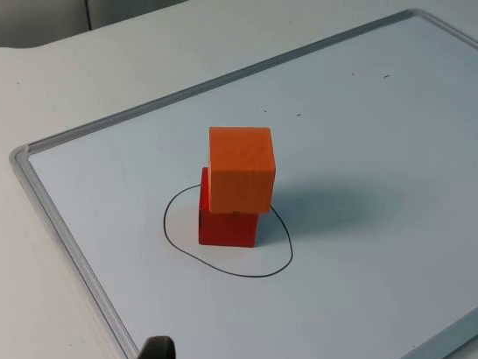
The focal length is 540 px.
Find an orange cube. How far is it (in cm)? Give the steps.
Pixel: (242, 168)
Edge pixels: (240, 212), (242, 128)
Size in the image = √((242 - 240)² + (212 - 128)²) = 84 px
Real size ≈ 6.7 cm
Distance from the camera = focal length · real size / size in the image = 540 · 6.7 / 84 = 43.1 cm
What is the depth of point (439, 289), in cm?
44.8
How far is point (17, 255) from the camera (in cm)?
48.0
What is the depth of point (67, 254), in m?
0.48
